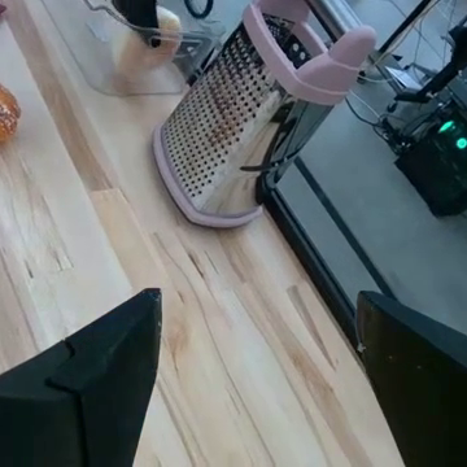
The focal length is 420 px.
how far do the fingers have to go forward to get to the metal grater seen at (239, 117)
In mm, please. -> 316 millimeters.
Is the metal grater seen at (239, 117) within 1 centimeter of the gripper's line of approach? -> No.
